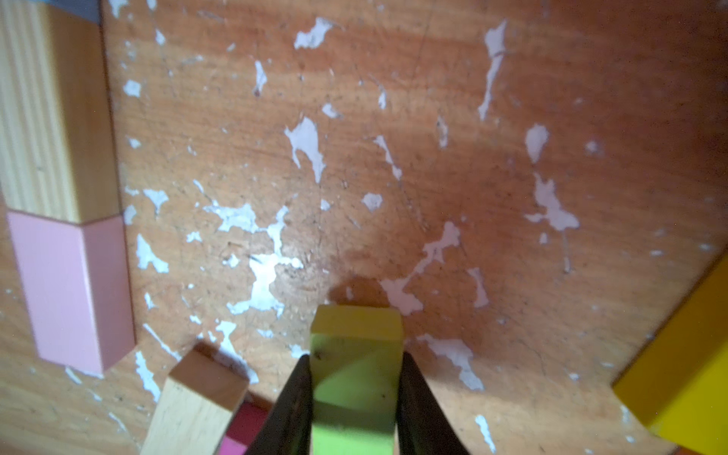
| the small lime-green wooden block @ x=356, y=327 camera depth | 82 millimetres |
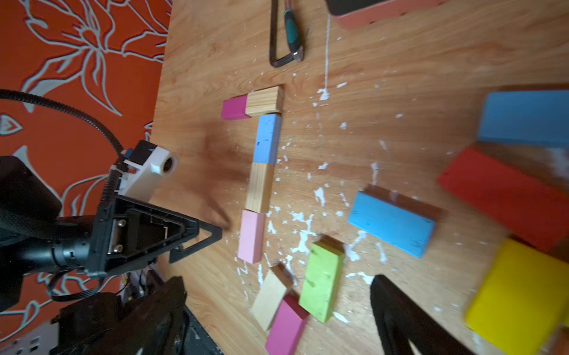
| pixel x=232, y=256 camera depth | 300 millimetres |
